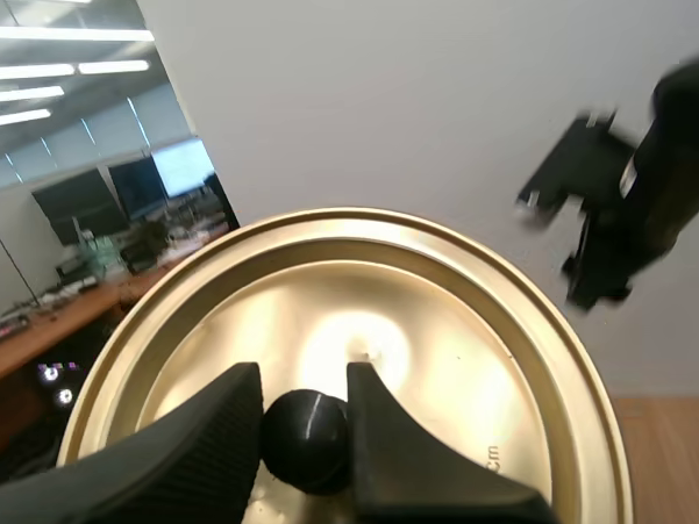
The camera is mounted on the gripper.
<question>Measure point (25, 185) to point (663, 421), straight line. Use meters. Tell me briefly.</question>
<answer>It comes to 3.28 m.</answer>
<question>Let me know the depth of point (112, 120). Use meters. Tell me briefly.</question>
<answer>That's 3.37 m.</answer>
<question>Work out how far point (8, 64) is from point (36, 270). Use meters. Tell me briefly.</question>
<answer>The distance is about 1.85 m.</answer>
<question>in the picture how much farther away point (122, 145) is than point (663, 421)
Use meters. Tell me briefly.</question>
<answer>Depth difference is 2.88 m.</answer>
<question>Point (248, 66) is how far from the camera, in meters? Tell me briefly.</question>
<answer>Looks like 0.59 m.</answer>
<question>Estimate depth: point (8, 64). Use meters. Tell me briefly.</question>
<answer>Somewhere near 3.44 m.</answer>
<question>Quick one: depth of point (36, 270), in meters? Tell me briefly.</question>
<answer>It's about 2.70 m away.</answer>
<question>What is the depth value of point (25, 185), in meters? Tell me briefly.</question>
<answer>Estimated at 2.73 m.</answer>
